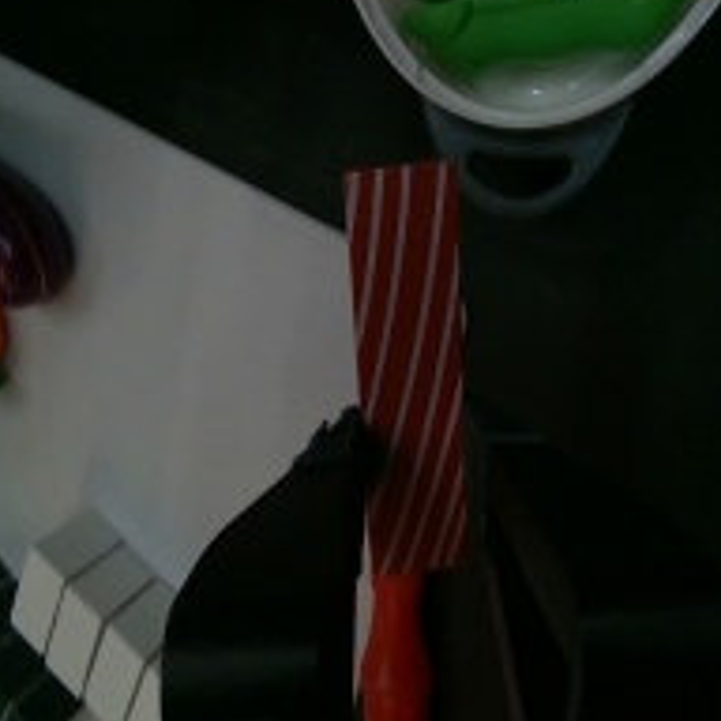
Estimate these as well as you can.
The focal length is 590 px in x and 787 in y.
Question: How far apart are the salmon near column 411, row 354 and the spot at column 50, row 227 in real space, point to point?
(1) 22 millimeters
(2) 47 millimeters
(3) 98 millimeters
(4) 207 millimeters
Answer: (4) 207 millimeters

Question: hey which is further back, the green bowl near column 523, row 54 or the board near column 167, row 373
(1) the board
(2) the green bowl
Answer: (1) the board

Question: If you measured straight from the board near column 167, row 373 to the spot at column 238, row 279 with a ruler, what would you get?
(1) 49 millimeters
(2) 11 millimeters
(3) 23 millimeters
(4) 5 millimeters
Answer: (1) 49 millimeters

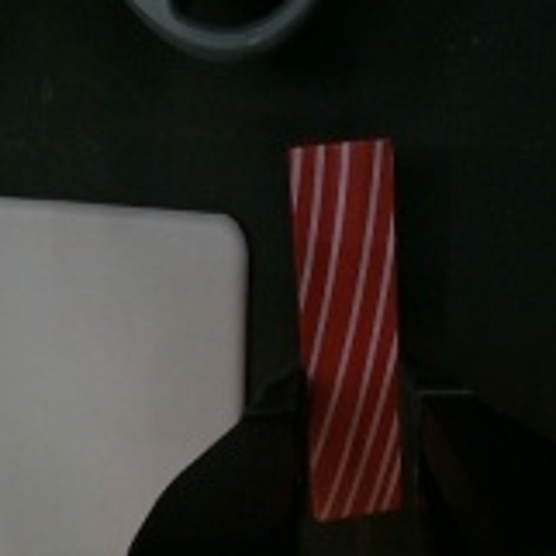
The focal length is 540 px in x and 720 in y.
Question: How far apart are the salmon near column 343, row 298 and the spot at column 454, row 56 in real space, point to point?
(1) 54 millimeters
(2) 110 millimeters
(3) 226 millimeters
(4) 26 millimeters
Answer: (1) 54 millimeters

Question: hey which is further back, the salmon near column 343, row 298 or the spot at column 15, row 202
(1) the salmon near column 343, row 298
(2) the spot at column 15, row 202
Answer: (2) the spot at column 15, row 202

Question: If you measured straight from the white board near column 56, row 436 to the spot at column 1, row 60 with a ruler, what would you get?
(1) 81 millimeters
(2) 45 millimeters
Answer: (1) 81 millimeters

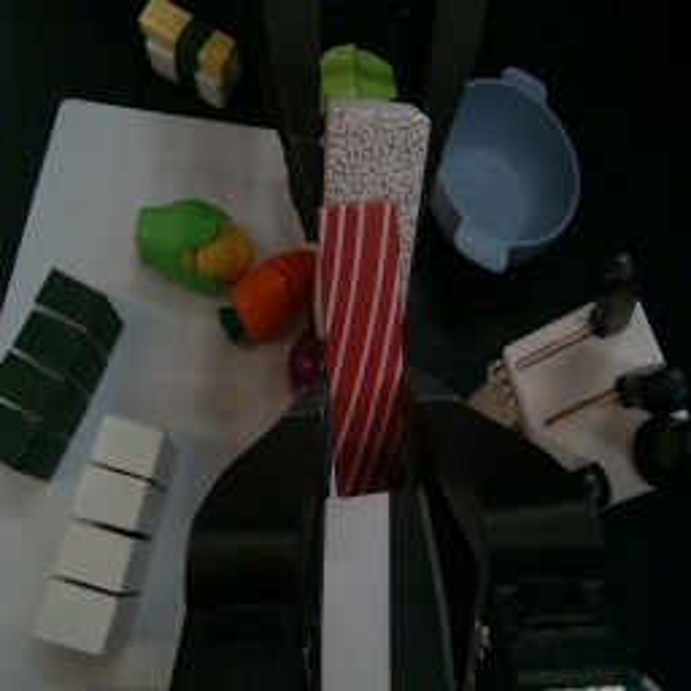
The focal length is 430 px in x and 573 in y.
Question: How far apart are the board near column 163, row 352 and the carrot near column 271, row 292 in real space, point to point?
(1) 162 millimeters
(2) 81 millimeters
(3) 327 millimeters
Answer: (2) 81 millimeters

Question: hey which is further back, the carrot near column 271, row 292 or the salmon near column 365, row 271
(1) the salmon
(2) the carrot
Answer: (2) the carrot

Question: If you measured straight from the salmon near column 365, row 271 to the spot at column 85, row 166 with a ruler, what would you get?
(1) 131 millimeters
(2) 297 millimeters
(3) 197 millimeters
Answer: (2) 297 millimeters

